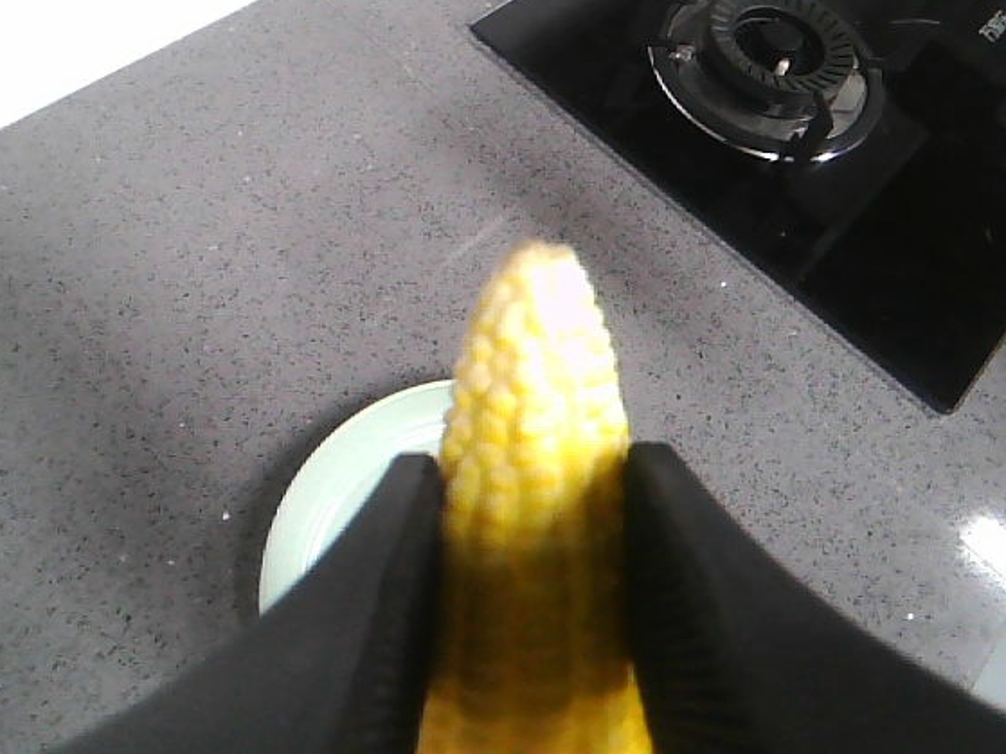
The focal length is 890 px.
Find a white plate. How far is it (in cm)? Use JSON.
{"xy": [341, 474], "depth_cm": 43.7}
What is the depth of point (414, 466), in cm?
10.9
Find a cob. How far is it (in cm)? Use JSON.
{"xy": [533, 663], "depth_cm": 10.1}
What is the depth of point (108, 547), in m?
0.423
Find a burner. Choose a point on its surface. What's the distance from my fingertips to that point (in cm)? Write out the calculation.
Where the fingertips would meet: pixel (535, 503), depth ~ 12.0 cm
Burner: pixel (753, 60), depth ~ 63.1 cm
Ahead = object depth - fingertip depth = 63.1 - 12.0 = 51.1 cm
Right of the fingertips ~ 15.5 cm
Down from the fingertips ~ -18.7 cm
Straight-line distance = sqrt(ahead**2 + right**2 + down**2) = sqrt(51.1**2 + 15.5**2 + (-18.7)**2) = 56.6 cm
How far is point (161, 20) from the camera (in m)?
0.584
